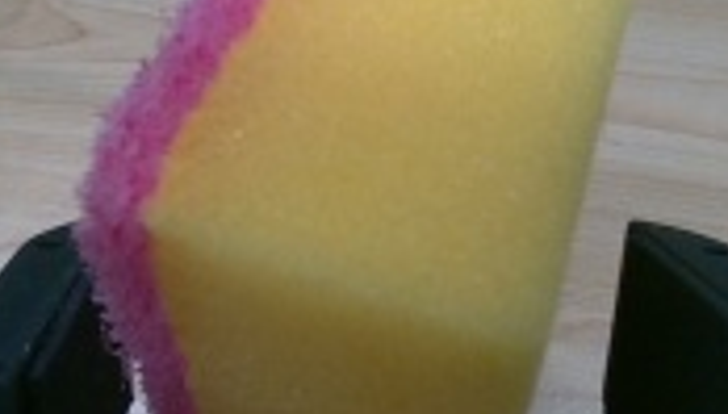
measured depth of point (361, 2): 6 centimetres
nearest to cam (point (550, 115)|point (617, 207)): Point (550, 115)
the upright yellow-and-pink foam sponge at pixel (395, 173) distance from viewpoint: 5 centimetres
point-to-point distance point (345, 382)–point (704, 23): 20 centimetres
point (592, 227) z-depth: 19 centimetres
distance from camera to point (345, 382): 6 centimetres
point (704, 23) distance from viewpoint: 23 centimetres
